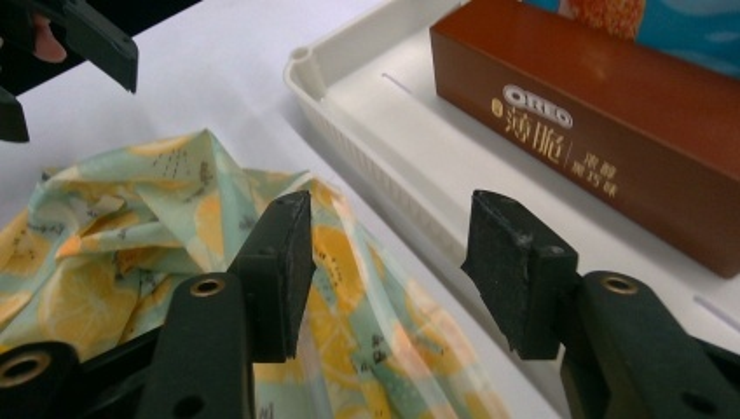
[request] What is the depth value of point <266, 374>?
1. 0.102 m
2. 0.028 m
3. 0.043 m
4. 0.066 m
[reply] 1
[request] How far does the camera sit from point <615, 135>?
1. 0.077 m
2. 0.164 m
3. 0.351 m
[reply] 2
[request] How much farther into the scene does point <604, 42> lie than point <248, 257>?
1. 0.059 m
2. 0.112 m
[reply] 2
